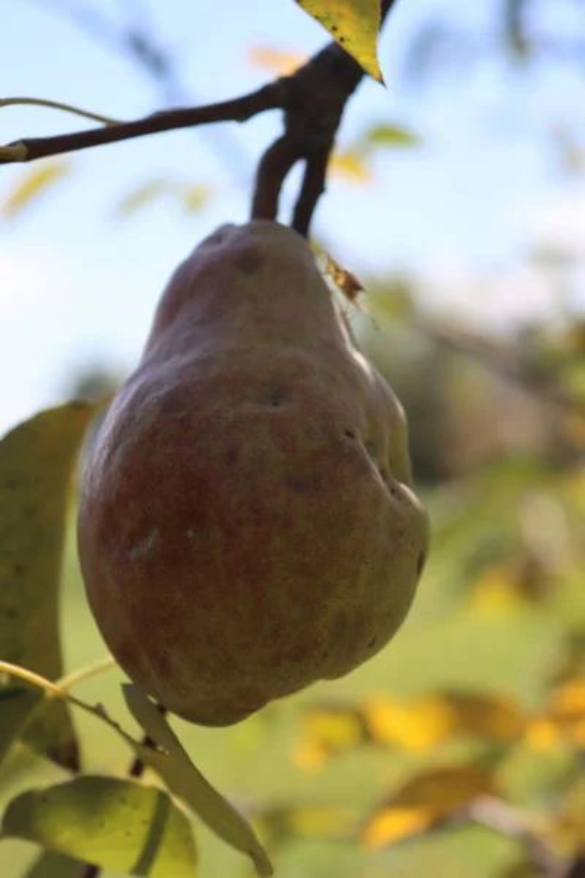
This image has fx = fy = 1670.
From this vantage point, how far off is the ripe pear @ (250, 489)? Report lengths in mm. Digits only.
351
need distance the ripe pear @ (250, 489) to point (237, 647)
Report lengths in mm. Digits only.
34
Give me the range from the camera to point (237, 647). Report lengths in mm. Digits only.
352
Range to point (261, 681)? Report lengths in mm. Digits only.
356
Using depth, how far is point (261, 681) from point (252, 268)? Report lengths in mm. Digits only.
98
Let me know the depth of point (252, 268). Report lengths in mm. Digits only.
391
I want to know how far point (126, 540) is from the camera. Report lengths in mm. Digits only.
359
